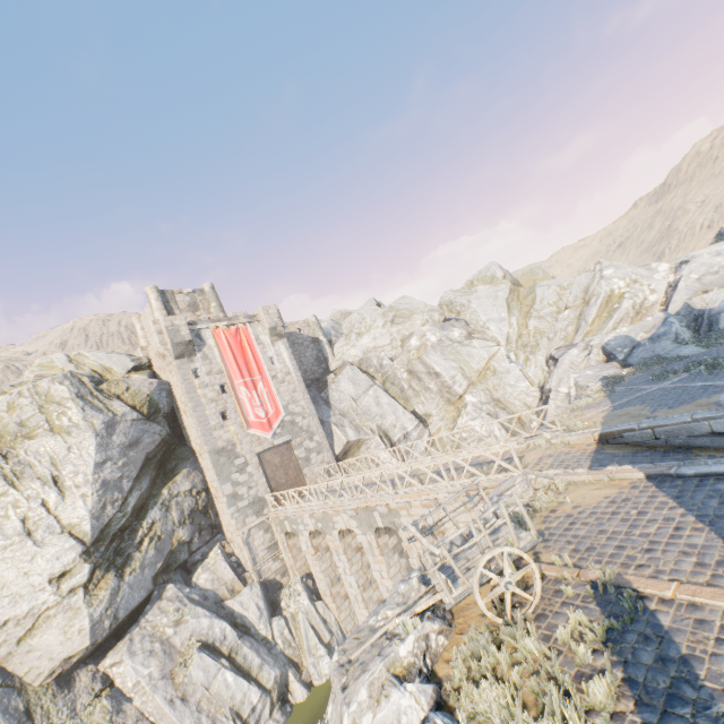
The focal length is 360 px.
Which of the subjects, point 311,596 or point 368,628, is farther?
point 311,596

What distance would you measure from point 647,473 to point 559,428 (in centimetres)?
597

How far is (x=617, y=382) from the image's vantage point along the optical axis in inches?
764

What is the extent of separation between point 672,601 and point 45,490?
24.1 meters

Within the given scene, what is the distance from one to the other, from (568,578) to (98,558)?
21.0 m

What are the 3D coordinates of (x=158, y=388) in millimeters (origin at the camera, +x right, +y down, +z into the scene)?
(-13769, 1803, 24547)

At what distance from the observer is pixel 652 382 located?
16.9 metres

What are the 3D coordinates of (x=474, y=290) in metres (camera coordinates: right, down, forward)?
(11.17, -7.13, 35.94)

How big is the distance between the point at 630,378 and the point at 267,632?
2427 cm

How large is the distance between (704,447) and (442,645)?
33.1 ft

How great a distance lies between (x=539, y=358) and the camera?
29.9 meters

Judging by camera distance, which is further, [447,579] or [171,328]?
[171,328]

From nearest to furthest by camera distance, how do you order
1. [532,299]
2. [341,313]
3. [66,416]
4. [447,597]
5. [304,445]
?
[447,597], [66,416], [304,445], [532,299], [341,313]

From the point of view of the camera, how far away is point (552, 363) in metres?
28.5

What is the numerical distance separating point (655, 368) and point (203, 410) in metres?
26.8

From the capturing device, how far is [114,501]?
1916 centimetres

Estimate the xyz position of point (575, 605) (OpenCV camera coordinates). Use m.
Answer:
(3.47, 3.96, 5.89)

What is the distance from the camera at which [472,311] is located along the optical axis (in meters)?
34.6

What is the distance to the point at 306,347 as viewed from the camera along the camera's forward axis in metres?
35.3

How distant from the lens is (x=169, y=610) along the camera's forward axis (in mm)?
18641

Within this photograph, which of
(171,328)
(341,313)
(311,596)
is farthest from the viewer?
(341,313)

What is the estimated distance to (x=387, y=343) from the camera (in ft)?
120

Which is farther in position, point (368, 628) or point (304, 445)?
point (304, 445)
